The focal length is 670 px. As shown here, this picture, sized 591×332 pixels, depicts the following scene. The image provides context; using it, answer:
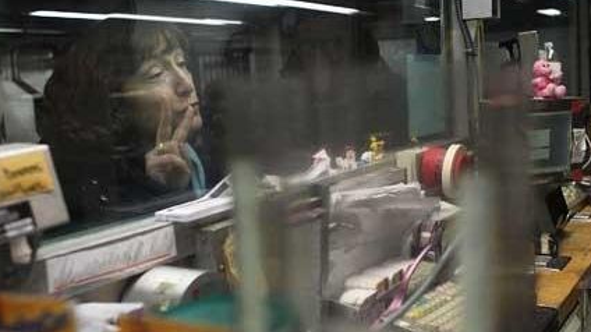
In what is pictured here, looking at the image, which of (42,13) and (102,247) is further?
(42,13)

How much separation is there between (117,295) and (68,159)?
480mm

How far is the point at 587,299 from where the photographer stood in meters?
2.74

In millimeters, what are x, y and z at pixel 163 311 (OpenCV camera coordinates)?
(-157, 174, 822)

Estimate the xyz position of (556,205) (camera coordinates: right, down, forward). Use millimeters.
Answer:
(1136, 173, 2875)

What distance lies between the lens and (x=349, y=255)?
1.92 metres

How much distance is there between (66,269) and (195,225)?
1.31ft

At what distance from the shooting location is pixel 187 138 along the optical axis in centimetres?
191

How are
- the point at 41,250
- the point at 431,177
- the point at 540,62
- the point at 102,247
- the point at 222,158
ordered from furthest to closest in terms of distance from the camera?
the point at 540,62 → the point at 431,177 → the point at 102,247 → the point at 41,250 → the point at 222,158

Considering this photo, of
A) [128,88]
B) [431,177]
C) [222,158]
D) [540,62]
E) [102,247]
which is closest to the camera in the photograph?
[222,158]

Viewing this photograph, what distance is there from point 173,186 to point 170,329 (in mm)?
1323

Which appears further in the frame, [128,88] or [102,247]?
[128,88]

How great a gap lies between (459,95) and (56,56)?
86.3 inches

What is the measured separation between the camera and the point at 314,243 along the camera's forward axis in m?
1.38

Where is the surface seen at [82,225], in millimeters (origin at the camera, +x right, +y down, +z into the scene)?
(-486, 135, 1587)

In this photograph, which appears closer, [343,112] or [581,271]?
[343,112]

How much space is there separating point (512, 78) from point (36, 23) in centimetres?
198

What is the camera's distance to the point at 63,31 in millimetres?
2197

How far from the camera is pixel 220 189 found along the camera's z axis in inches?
59.1

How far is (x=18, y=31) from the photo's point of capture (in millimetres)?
2173

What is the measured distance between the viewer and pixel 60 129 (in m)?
1.89

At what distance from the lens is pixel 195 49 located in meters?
2.07

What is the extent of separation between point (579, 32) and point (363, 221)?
14.4 feet
